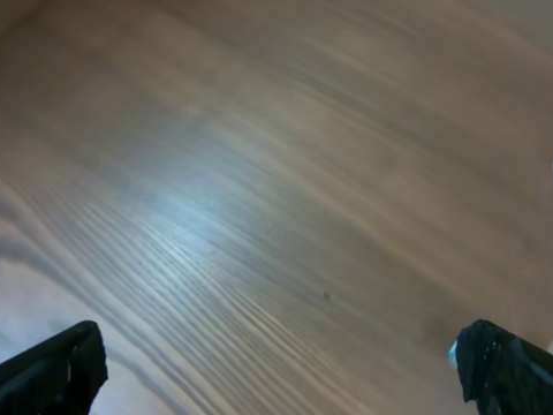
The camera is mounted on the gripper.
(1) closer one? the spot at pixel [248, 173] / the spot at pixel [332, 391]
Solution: spot at pixel [332, 391]
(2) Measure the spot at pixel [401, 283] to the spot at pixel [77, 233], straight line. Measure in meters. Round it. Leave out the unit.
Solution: 0.32
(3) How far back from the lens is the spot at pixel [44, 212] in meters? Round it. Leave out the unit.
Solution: 0.38
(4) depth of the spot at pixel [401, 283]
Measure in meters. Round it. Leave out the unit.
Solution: 0.37
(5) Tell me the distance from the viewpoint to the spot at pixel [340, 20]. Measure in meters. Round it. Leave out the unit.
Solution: 0.49
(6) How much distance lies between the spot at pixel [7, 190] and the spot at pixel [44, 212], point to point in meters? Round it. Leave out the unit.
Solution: 0.05
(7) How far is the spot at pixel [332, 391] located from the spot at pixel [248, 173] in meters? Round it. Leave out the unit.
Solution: 0.23
